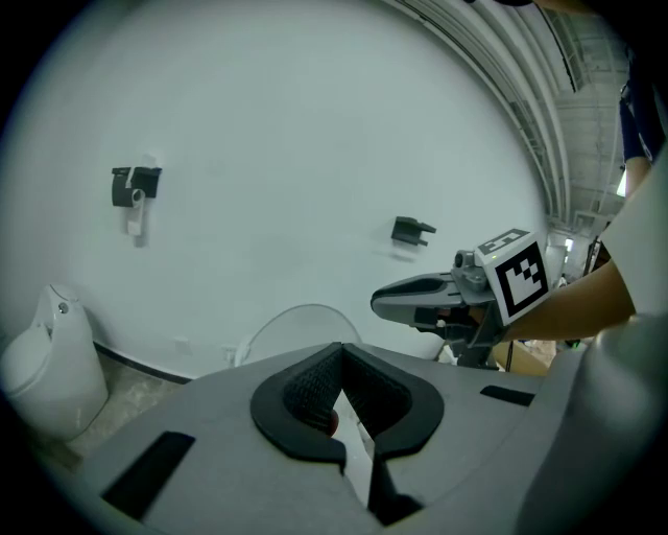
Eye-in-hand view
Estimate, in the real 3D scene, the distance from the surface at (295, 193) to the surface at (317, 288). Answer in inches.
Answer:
Best guess: 14.7 inches.
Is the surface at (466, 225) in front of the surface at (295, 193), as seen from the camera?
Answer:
no
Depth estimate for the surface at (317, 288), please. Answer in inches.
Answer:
It's 25.1 inches away.
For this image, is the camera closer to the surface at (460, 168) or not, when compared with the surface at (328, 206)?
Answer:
no
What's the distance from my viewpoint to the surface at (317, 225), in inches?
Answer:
Somewhere near 22.2 inches.
